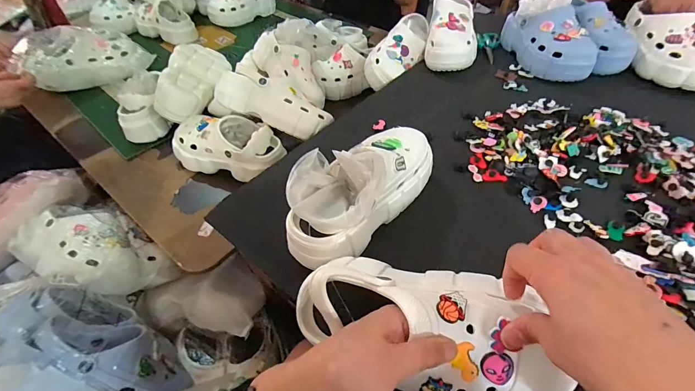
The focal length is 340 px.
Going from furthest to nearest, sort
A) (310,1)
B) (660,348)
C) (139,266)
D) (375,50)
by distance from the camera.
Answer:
(310,1), (375,50), (139,266), (660,348)

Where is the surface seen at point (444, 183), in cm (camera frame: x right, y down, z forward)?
(15.4, -1.9, 53.4)

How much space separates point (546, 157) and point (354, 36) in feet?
2.13

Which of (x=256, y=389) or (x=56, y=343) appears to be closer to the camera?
(x=256, y=389)

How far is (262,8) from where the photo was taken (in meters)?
1.24

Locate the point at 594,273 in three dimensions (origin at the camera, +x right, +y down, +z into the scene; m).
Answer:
(0.152, 0.048, 0.206)

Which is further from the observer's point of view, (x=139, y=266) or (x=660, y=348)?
(x=139, y=266)

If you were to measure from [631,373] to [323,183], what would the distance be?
32.8 cm

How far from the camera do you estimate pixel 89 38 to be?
970mm

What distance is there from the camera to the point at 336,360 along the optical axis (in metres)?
0.24

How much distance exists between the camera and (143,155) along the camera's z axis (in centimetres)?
76.3

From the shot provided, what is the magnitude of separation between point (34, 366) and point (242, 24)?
3.875 ft

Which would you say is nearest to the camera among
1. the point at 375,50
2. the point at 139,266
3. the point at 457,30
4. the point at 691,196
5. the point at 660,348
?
the point at 660,348

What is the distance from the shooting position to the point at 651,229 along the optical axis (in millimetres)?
441

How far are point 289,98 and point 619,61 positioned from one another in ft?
2.24

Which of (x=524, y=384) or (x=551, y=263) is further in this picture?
(x=524, y=384)

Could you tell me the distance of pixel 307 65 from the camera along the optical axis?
2.595 ft

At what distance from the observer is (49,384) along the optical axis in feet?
1.38

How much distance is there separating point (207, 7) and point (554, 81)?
1132mm

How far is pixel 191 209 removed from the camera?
0.67 metres

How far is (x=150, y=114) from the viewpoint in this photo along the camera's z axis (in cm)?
75.9

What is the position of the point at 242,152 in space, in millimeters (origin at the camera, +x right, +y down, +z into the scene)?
(-196, -82, 639)

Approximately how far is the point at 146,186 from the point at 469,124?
0.66m
